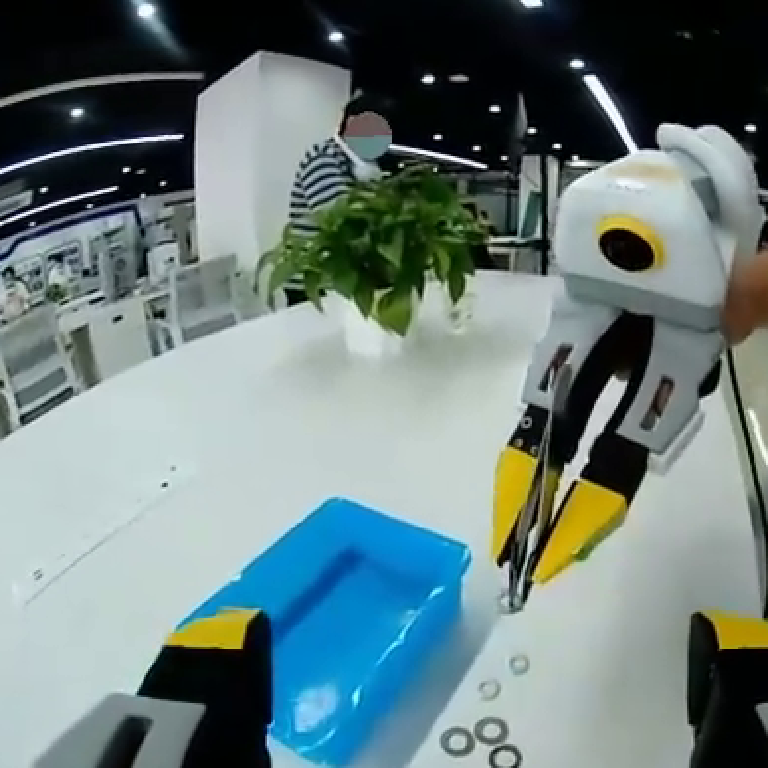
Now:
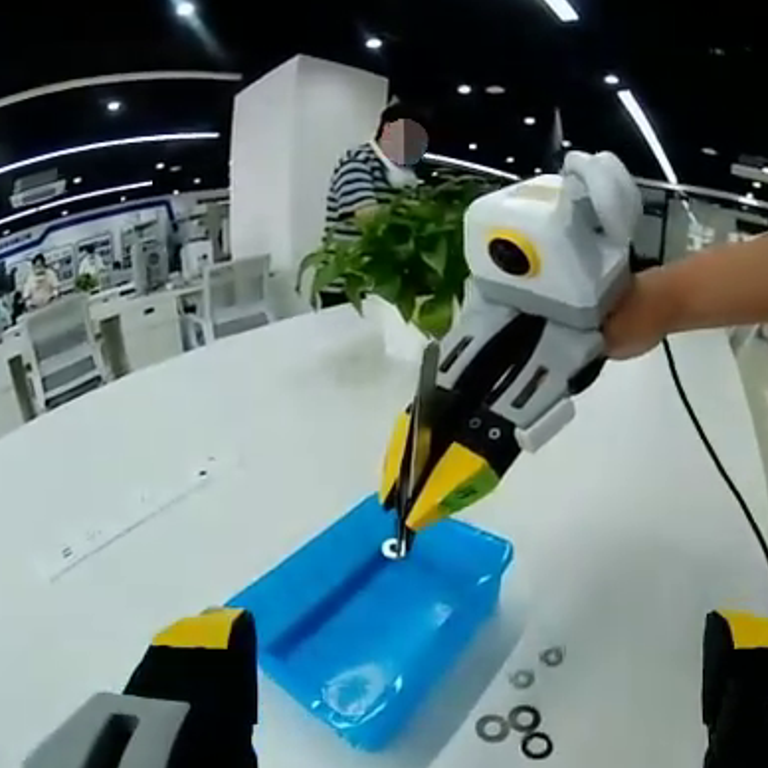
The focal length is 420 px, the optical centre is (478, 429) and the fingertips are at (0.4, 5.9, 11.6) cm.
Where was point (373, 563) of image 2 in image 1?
[331, 571]
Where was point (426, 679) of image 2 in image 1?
[387, 693]
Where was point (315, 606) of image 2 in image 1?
[276, 618]
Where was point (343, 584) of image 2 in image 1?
[302, 595]
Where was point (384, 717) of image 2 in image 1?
[346, 733]
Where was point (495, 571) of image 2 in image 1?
[454, 576]
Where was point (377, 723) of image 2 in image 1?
[338, 739]
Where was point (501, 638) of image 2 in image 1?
[465, 646]
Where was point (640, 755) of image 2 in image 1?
[616, 765]
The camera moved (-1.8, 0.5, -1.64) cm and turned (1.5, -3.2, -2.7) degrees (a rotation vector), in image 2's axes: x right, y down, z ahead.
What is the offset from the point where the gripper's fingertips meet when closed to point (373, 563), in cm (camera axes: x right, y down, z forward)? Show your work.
In image 1: (331, 571)
Lens distortion: too large to triangulate
Depth by eye ≈ 31.5 cm
Right of the camera ≈ -8.4 cm
Down from the camera ≈ 10.6 cm
From the fingertips = (right, down, depth) - fingertips = (-8.4, 10.6, 31.5) - (0.4, 5.9, 11.6) = (-8.8, 4.7, 19.9) cm
Is that point where the fingertips would close? no
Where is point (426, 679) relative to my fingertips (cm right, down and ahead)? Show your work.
In image 1: (387, 693)
Lens distortion: too large to triangulate
Depth by eye ≈ 21.2 cm
Right of the camera ≈ -3.0 cm
Down from the camera ≈ 14.6 cm
From the fingertips = (right, down, depth) - fingertips = (-3.0, 14.6, 21.2) - (0.4, 5.9, 11.6) = (-3.4, 8.7, 9.6) cm
Is that point where the fingertips would close? no
